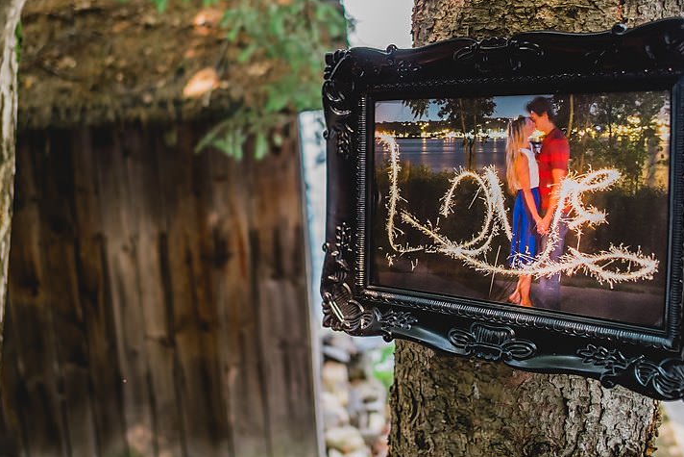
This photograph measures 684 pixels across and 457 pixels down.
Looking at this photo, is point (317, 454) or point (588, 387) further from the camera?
point (317, 454)

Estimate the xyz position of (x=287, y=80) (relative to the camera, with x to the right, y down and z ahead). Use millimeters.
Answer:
(-282, -769, 3057)

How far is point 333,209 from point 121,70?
242 centimetres

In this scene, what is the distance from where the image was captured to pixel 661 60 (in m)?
0.88

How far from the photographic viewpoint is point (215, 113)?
323 cm

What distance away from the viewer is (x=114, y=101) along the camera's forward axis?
10.2 ft

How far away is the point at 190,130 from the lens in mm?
3475

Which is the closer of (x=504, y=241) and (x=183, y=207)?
(x=504, y=241)

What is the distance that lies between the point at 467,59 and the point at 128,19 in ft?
9.35

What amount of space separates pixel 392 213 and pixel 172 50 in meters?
2.48

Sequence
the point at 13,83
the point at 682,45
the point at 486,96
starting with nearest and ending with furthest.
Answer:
the point at 682,45
the point at 486,96
the point at 13,83

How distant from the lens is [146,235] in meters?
3.65

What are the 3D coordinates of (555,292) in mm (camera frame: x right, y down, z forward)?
(352, 105, 992)

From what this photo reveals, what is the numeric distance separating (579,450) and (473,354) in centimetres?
31

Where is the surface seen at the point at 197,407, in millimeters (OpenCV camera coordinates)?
(-930, 1145, 3899)

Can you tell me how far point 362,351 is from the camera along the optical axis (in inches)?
239

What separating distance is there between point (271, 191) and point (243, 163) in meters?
0.24

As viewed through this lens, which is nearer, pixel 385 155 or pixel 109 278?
pixel 385 155

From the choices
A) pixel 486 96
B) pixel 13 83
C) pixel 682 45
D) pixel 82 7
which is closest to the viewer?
pixel 682 45

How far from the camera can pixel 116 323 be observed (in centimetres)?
377

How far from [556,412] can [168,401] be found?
3225mm

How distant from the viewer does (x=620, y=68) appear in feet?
2.99

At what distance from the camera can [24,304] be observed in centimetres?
373
